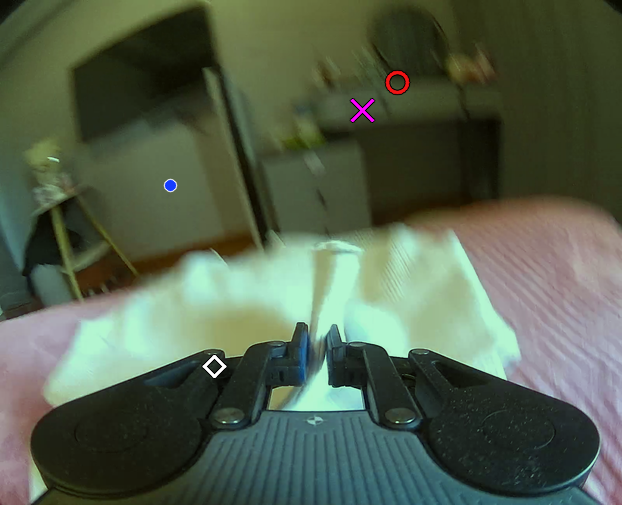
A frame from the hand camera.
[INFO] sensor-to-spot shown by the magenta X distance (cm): 105.2
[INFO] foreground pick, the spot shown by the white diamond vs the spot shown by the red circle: spot shown by the white diamond
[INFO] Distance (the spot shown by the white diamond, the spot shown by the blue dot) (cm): 177.0
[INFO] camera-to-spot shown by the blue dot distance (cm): 155.2
